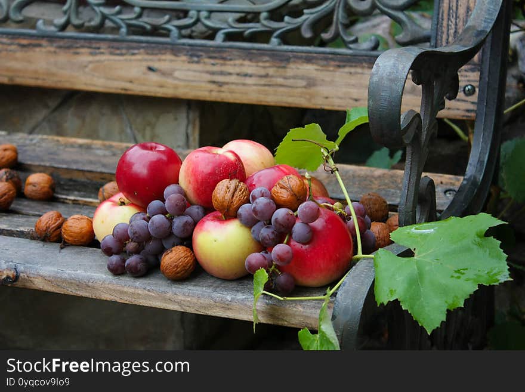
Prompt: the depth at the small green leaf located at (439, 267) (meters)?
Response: 0.938 meters

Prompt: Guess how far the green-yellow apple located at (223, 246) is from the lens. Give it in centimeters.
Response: 102.0 centimeters

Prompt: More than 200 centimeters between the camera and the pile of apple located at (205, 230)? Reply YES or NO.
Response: NO

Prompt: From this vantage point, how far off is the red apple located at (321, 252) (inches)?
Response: 39.2 inches

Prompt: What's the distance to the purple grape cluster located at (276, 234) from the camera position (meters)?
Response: 0.996 meters

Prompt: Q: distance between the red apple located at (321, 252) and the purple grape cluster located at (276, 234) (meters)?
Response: 0.051 meters

